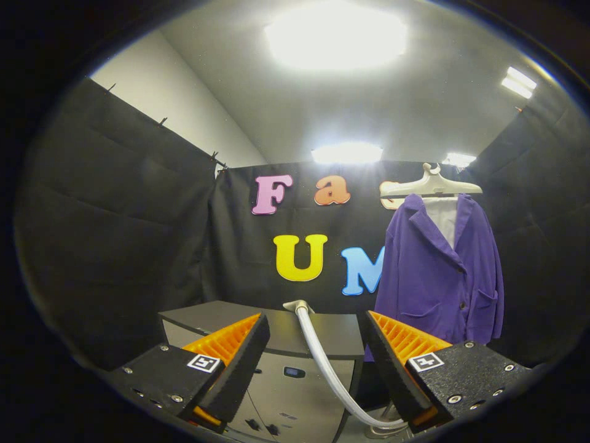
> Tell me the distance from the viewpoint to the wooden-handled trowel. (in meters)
Not visible
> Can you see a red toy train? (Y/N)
N
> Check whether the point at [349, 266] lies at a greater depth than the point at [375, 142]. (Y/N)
N
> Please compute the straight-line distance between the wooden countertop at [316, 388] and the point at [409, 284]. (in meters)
Wooden countertop not found
